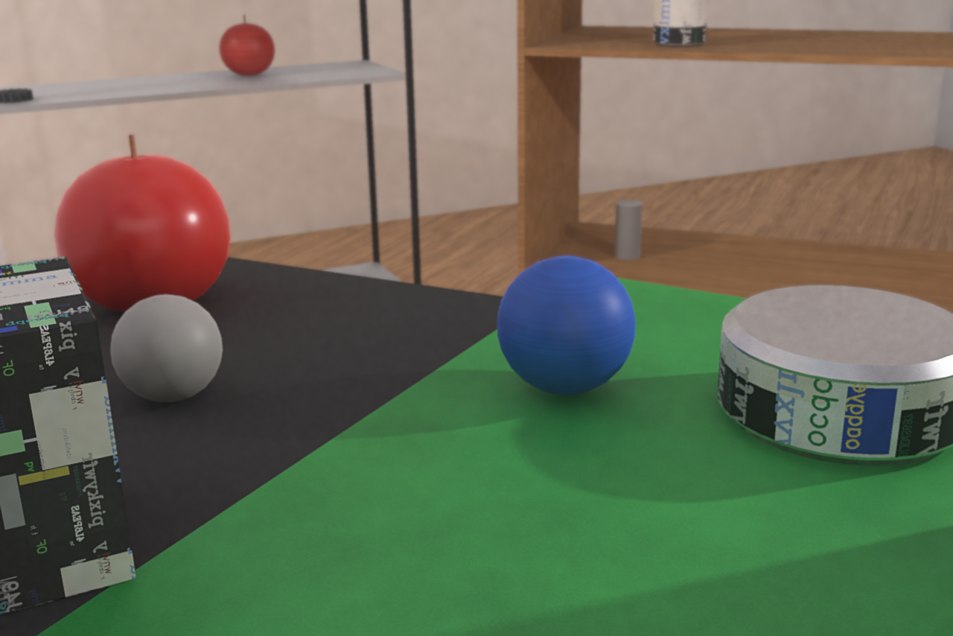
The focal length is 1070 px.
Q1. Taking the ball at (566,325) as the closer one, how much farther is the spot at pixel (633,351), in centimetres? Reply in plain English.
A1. 6.8 cm farther.

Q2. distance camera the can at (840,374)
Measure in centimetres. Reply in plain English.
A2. The depth is 33.5 cm.

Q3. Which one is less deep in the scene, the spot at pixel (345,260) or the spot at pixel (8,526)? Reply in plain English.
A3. The spot at pixel (8,526) is closer to the camera.

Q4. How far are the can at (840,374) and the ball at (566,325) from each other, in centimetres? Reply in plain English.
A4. They're about 9.1 cm apart.

